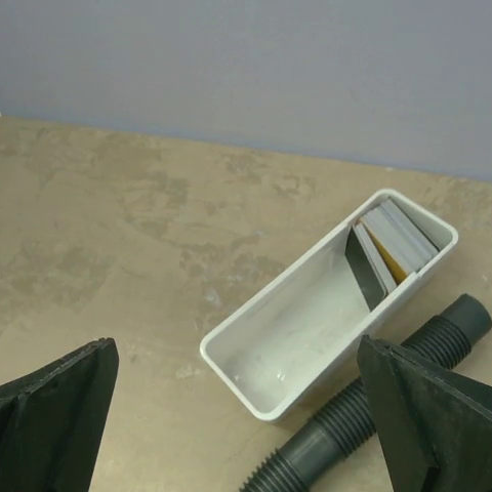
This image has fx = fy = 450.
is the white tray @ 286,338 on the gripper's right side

Yep

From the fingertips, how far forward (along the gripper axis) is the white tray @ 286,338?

Around 199 millimetres

